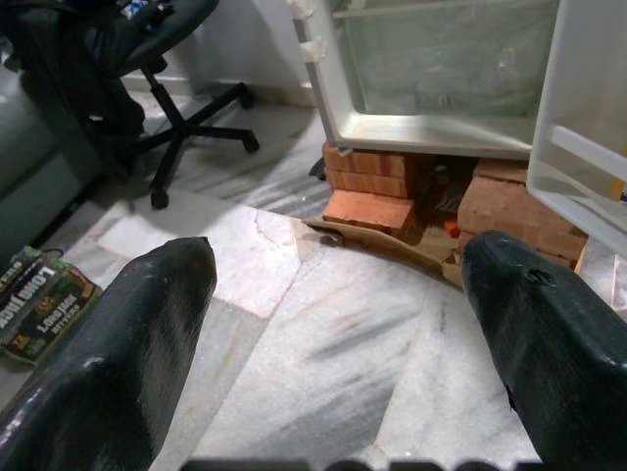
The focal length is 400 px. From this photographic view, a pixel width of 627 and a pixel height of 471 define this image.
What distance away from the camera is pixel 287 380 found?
2.609 ft

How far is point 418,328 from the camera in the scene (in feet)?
2.597

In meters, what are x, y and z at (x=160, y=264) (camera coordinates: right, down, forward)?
(-0.030, 0.005, 0.076)

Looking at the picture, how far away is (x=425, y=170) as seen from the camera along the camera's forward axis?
0.953m

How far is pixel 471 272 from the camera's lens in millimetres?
93

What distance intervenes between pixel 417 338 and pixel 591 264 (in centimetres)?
36.9

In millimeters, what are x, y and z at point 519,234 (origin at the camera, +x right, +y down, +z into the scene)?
(357, -5, 689)

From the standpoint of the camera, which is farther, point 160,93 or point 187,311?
point 160,93

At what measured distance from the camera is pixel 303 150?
128.3 centimetres

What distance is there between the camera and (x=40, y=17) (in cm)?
84.8

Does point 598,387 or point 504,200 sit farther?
point 504,200

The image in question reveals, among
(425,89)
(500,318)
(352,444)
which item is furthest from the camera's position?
(425,89)

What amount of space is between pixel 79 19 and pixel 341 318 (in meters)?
0.896

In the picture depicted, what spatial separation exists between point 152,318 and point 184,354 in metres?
0.019

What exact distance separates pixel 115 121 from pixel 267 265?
540 millimetres

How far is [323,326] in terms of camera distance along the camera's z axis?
0.851m

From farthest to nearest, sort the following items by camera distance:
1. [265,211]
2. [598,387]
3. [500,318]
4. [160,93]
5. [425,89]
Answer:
[160,93] > [265,211] > [425,89] > [500,318] > [598,387]

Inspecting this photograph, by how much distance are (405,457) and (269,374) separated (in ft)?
0.993

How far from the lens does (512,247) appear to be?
0.082 meters

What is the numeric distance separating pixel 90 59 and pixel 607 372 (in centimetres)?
111.7

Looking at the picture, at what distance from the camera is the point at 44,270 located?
1.001 m

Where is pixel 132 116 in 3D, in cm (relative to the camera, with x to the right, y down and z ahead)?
(-48.3, -31.8, 104.4)

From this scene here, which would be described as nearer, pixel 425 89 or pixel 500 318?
pixel 500 318
